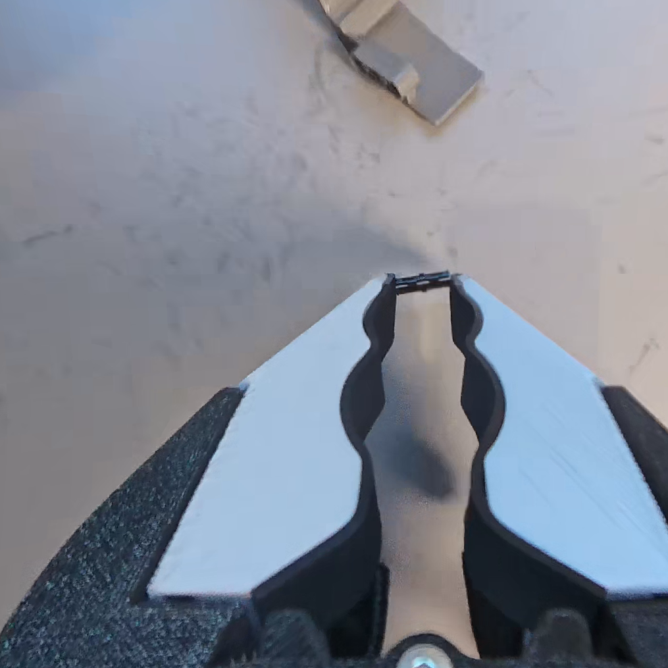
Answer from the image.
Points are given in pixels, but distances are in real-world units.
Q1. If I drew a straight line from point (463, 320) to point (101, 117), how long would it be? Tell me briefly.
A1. The straight-line distance between point (463, 320) and point (101, 117) is 13.4 cm.

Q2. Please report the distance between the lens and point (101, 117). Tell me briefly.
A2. Looking through the camera, point (101, 117) is about 18.4 cm away.

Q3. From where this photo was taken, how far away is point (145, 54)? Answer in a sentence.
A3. Relative to the camera, point (145, 54) sits at a depth of 18.4 cm.

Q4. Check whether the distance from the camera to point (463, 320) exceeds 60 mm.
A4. yes

